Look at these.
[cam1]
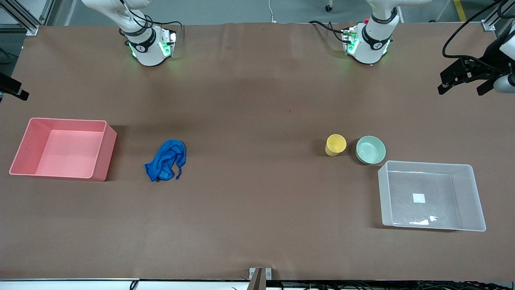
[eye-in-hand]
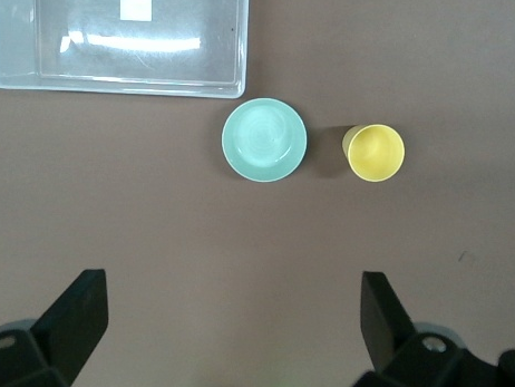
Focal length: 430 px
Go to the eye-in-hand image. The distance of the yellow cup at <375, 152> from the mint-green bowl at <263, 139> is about 0.164 meters.
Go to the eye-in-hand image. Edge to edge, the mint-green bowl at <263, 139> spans 0.125 meters.
